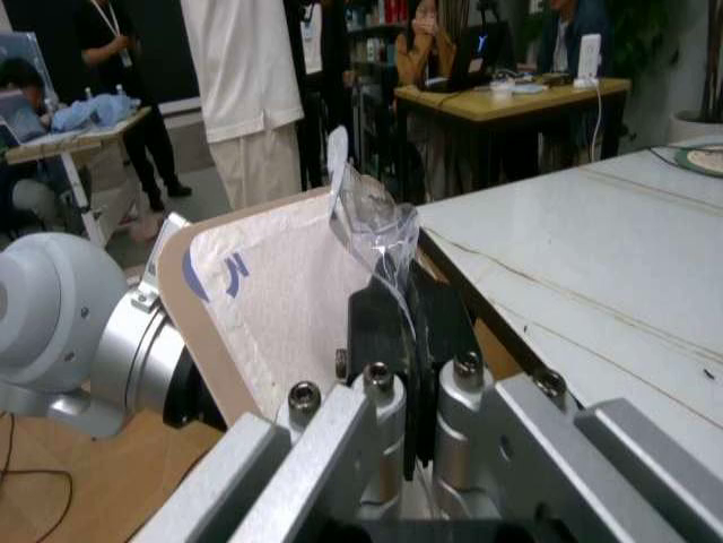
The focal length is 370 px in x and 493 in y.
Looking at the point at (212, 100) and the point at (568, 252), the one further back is the point at (212, 100).
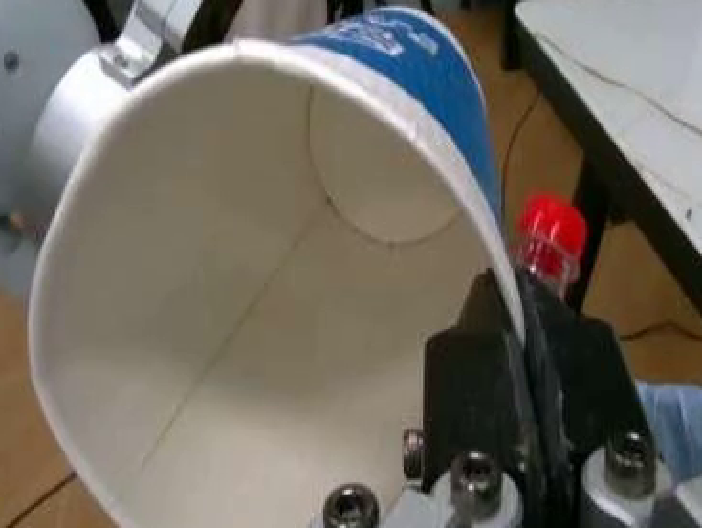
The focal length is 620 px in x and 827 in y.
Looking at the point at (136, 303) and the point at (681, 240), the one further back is the point at (681, 240).
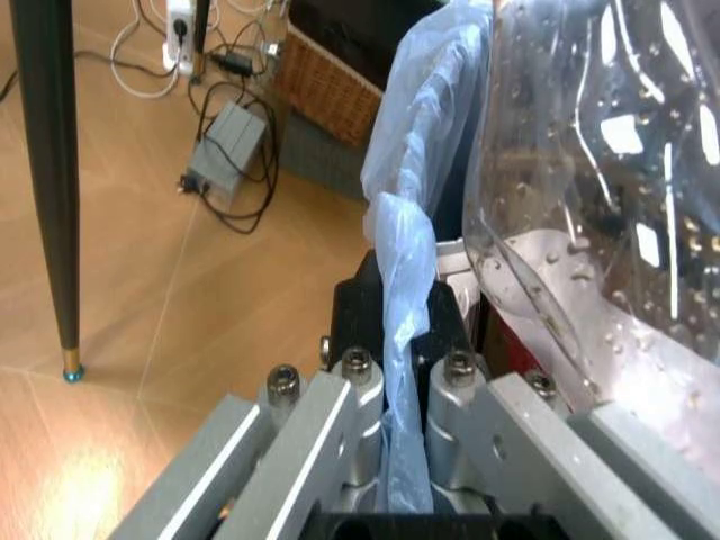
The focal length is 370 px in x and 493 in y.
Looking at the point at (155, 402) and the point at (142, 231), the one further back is the point at (142, 231).
